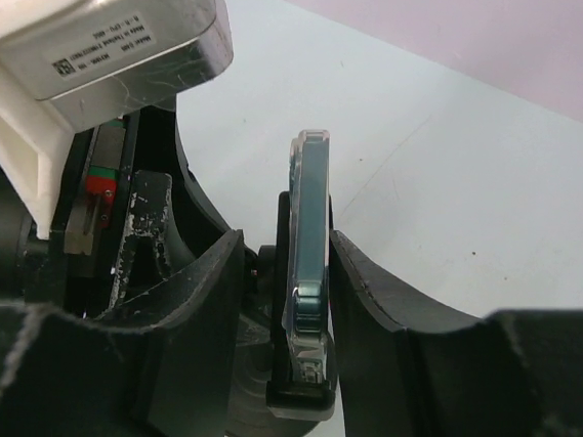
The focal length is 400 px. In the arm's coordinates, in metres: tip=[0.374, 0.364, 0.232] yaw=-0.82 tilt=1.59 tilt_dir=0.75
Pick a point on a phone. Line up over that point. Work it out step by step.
Phone: at (309, 243)
Where the gripper would land: (309, 391)
Offset right in the image ≈ 0.011 m
Offset up in the image ≈ -0.013 m (as if seen from straight overhead; perspective puts the point's pixel above the landing spot)
Image right, in the arm's axes = (cos(yaw), sin(yaw)) = (cos(-0.82), sin(-0.82)) = (0.682, -0.731)
Image up, in the arm's axes = (-sin(yaw), cos(yaw)) = (0.731, 0.682)
Move = offset right * image right + offset up * image up = 0.011 * (0.682, -0.731) + (-0.013) * (0.731, 0.682) = (-0.002, -0.017) m
Goal = tip + move = (0.374, 0.364) + (-0.002, -0.017) = (0.372, 0.347) m
Distance to move = sqrt((-0.002)^2 + (-0.017)^2) = 0.017 m
Already lined up (within 0.02 m)? 0.017 < 0.02, so yes
